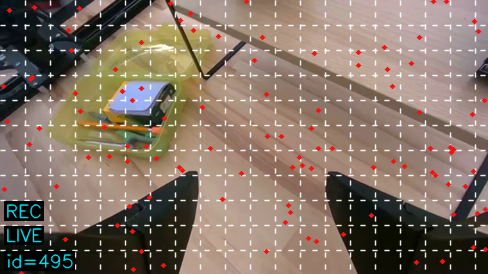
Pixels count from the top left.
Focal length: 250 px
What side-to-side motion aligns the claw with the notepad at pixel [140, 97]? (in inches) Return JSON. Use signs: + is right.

{"right_in": -6.7}

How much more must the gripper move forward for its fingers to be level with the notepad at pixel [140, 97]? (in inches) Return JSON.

{"estimate_in": 11.5}

